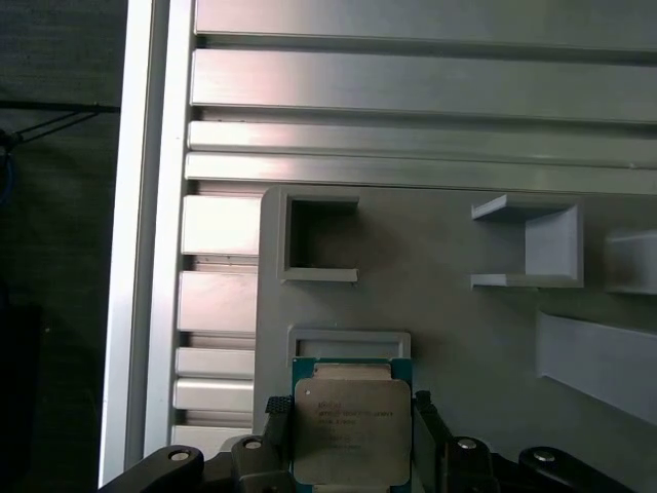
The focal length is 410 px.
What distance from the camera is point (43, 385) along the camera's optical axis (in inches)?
41.18

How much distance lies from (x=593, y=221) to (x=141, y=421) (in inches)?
10.09

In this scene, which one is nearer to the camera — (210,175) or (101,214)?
(210,175)

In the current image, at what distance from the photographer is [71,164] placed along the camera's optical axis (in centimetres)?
108.7

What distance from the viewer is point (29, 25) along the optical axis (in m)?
1.112

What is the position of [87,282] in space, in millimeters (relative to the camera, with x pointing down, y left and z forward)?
(85, 629, 1064)

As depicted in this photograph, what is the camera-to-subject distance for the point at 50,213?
1079mm

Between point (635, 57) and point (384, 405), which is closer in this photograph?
point (384, 405)

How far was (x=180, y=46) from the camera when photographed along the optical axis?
0.219 meters

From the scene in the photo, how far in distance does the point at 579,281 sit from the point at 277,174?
149 mm

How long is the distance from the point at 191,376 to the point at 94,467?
1095 mm

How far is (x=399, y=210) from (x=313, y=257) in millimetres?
50

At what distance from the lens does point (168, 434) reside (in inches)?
8.24

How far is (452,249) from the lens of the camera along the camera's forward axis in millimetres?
206

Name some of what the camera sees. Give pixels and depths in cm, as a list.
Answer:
- slatted table (411, 72): 21.7 cm

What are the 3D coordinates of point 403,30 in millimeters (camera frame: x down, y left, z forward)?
(-119, -42, 218)

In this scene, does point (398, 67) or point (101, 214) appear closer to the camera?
point (398, 67)

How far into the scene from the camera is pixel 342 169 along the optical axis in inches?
8.47
